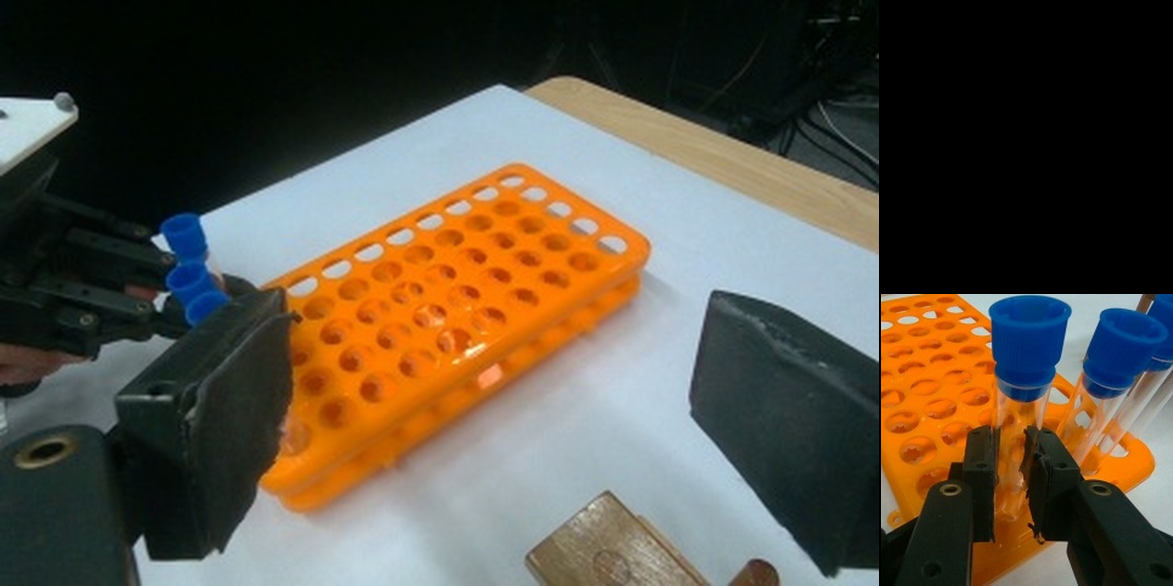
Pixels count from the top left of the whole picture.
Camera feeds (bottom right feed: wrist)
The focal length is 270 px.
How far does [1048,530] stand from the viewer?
82mm

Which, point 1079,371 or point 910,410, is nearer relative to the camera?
point 910,410

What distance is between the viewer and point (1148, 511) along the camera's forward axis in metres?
0.18

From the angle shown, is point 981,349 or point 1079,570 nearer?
point 1079,570

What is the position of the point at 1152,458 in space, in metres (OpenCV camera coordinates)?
(0.063, 0.010, 0.147)

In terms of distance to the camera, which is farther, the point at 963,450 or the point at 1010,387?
the point at 963,450

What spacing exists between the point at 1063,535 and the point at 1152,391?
0.197 ft

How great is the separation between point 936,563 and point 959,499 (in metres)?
0.02

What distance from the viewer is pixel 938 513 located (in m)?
0.06

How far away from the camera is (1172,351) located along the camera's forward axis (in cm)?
8.6

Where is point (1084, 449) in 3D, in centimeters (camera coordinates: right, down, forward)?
(1.8, 0.3, 9.0)

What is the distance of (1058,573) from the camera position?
0.478ft

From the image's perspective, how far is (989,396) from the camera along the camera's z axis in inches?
6.27

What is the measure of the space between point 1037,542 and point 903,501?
5.9 centimetres

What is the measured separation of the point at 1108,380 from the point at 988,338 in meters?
0.16

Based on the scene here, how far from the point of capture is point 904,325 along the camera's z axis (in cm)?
20.2

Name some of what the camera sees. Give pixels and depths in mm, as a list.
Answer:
- blue cap [1030,331]: 50 mm
- rack [909,385]: 154 mm

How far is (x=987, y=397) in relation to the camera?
16.0 cm
